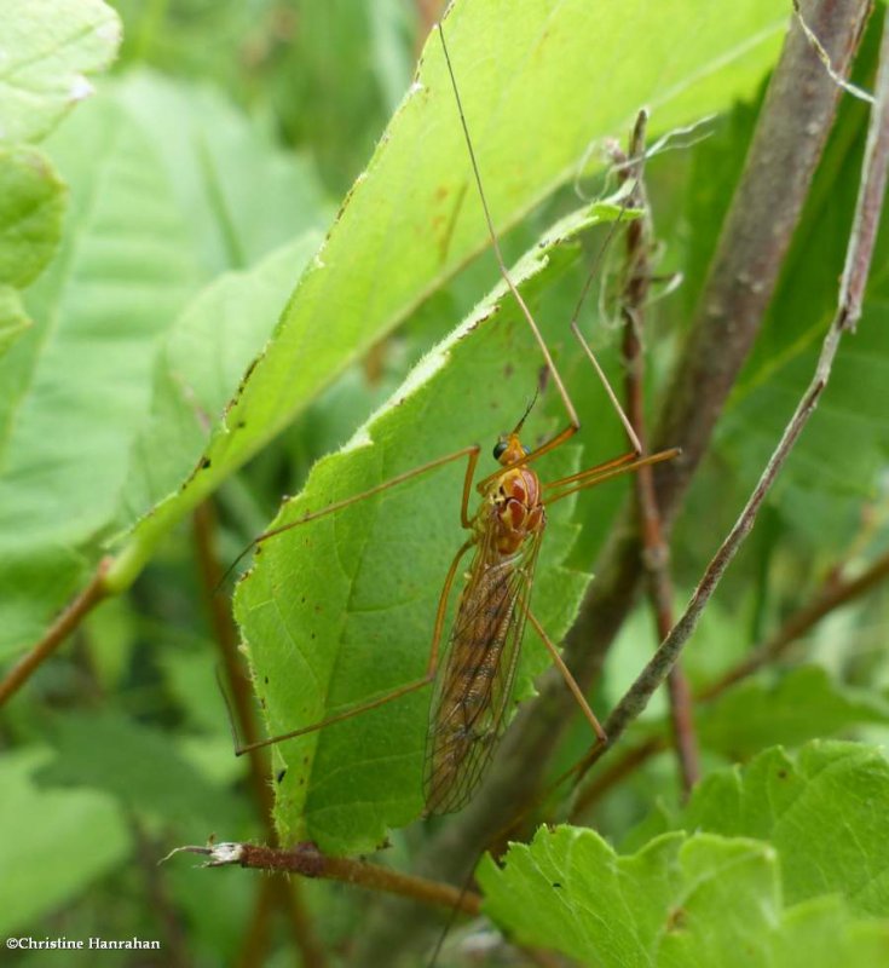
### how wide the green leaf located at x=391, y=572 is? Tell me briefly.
Looks like 1.4 cm.

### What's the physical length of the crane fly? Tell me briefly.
3.8 cm or so.

